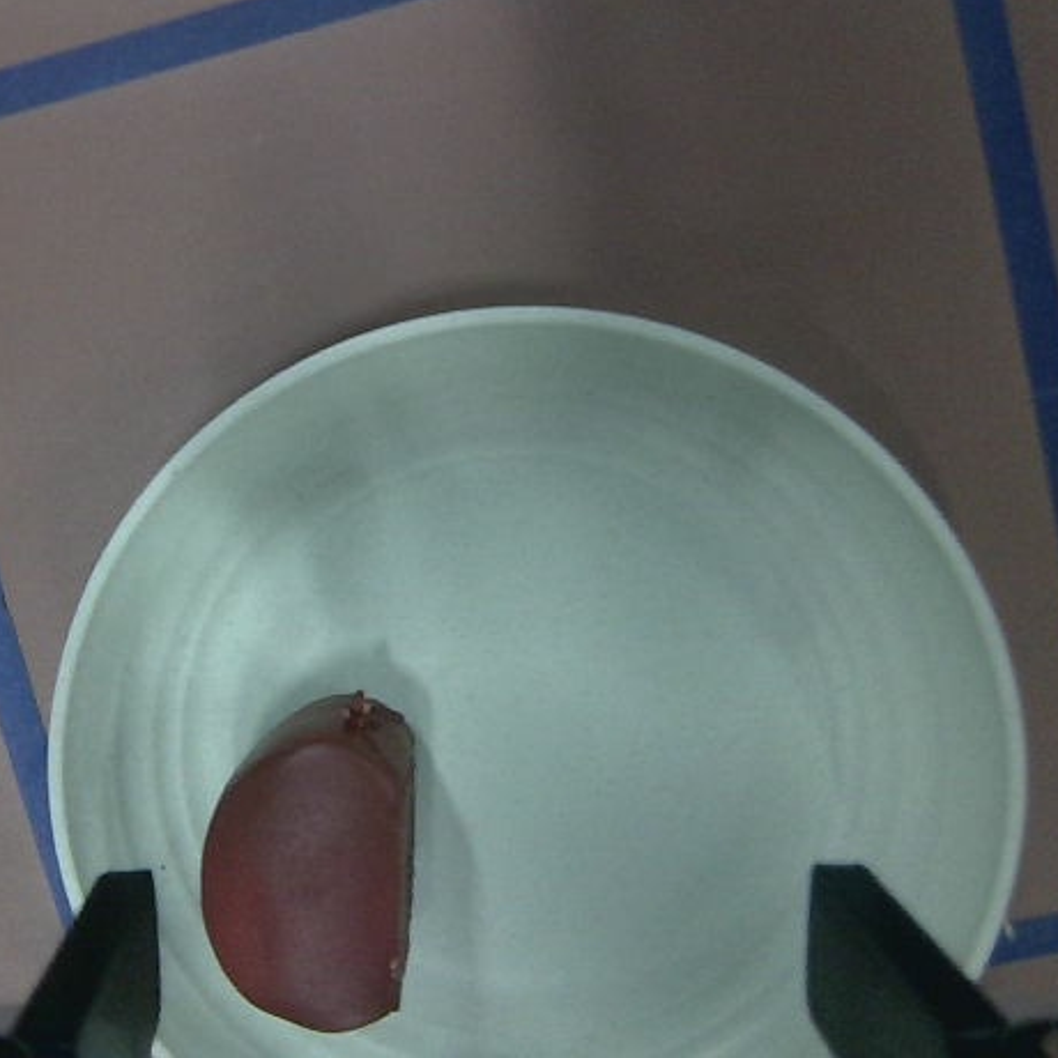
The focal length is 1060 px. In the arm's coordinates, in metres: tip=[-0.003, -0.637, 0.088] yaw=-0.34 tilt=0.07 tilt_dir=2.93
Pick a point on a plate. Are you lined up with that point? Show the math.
Plate: at (679, 633)
Going straight down, the gripper lands at: (474, 723)
Error right in the image ≈ 0.046 m
Error up in the image ≈ 0.020 m
Image right, in the arm's axes = (cos(yaw), sin(yaw)) = (cos(-0.34), sin(-0.34)) = (0.943, -0.333)
Image up, in the arm's axes = (-sin(yaw), cos(yaw)) = (0.333, 0.943)
Move = error right · image right + error up · image up = 0.046 · (0.943, -0.333) + 0.020 · (0.333, 0.943) = (0.050, 0.004) m
Goal = tip + move = (-0.003, -0.637) + (0.050, 0.004) = (0.047, -0.633) m
Length of the move = √(0.050² + 0.004²) = 0.050 m
Lined up (within 0.02 m)? 0.050 ≥ 0.02, so no
